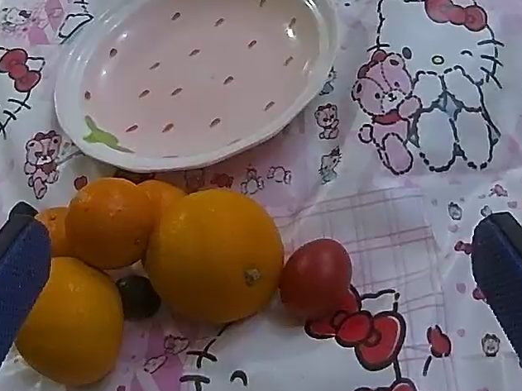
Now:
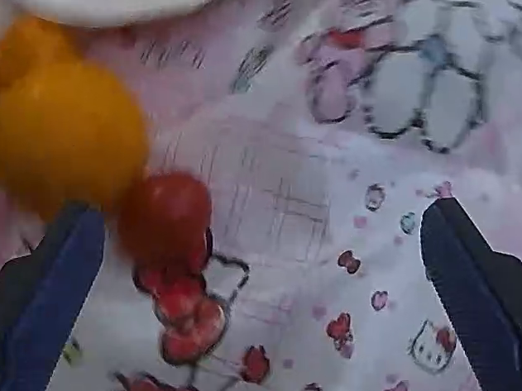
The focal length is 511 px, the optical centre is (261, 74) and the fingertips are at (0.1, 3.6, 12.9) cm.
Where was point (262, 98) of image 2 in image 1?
[349, 176]
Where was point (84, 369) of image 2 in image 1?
out of view
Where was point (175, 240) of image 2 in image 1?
[331, 296]
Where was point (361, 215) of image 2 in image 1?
[452, 224]
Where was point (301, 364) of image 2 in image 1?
[470, 328]
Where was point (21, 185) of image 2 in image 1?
[199, 288]
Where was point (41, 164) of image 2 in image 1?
[216, 263]
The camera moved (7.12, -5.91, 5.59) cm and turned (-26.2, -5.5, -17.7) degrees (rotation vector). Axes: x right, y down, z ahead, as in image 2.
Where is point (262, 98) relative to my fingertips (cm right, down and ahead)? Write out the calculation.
Same point in image 1: (349, 176)
Lens distortion: small
Without the rotation = (349, 176) rotated by (26.2, 5.5, 17.7) degrees = (401, -28)
Parallax in x = 401 - 262 = 139 px
Pixels from centre = 401 - 261 = 140 px
Depth = (focal length * move right - pixels from centre * move ahead) / parallax = (511 * 7.12 - 140 * 5.59) / 139 = (3638.32 - 782.6) / 139 = 2855.72 / 139 = 20.5 cm
Right of the camera = (x - centre x) * depth / focal length = (262 - 261) * 20.5 / 511 = 0.0 cm
Down from the camera = (y - centre y) * depth / focal length = (98 - 74) * 20.5 / 511 = 1.0 cm
Offset = (right, down, depth) - fingertips = (0.0, 1.0, 20.5) - (0.1, 3.6, 12.9) = (-0.1, -2.6, 7.6) cm
Between the fingers? no
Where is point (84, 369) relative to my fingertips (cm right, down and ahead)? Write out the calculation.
Same point in image 1: out of view, so can't triangulate
Depth ~ 15.8 cm
Right of the camera ~ -6.5 cm
Down from the camera ~ 10.9 cm
Offset = (right, down, depth) - fingertips = (-6.5, 10.9, 15.8) - (0.1, 3.6, 12.9) = (-6.6, 7.3, 2.9) cm
Between the fingers? no
